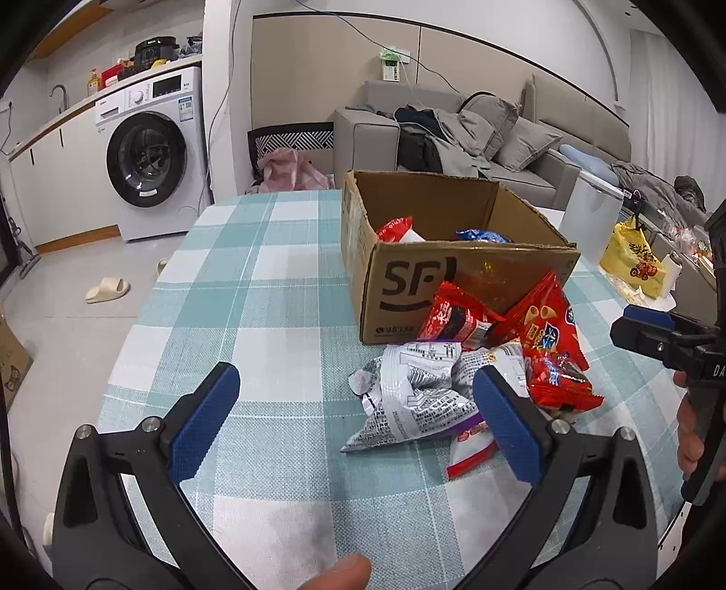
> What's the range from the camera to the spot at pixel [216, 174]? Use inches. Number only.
46.1
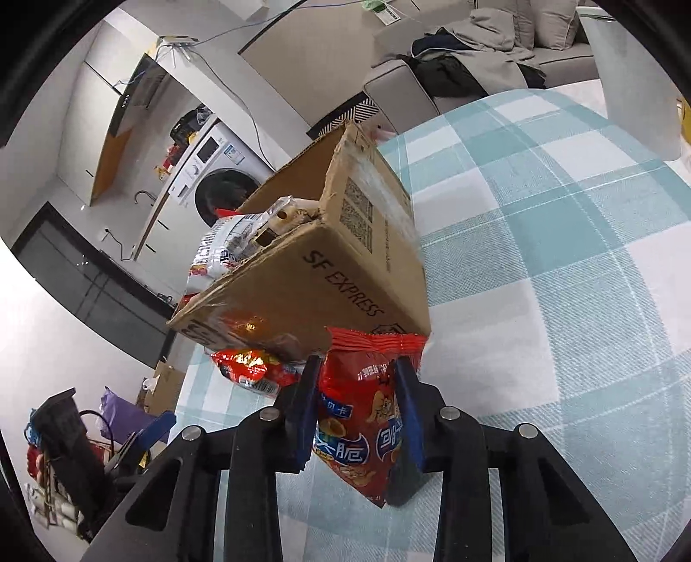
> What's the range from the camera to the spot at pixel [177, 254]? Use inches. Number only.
73.9
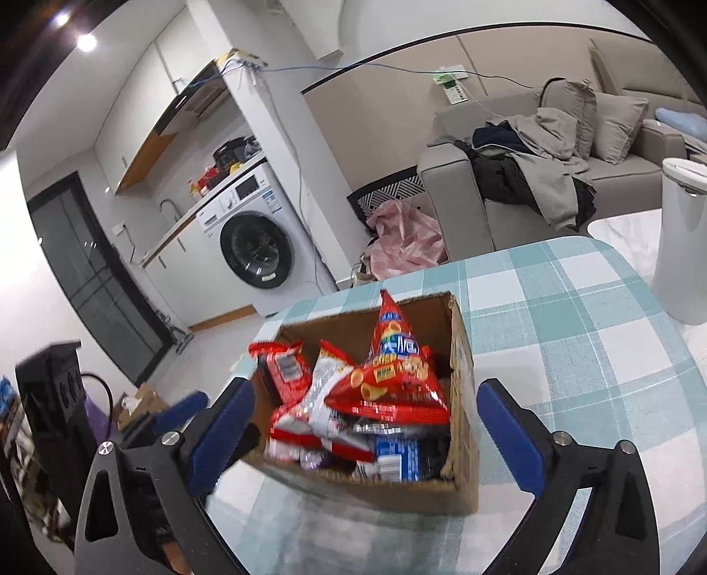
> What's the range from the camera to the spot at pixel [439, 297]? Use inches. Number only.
8.5
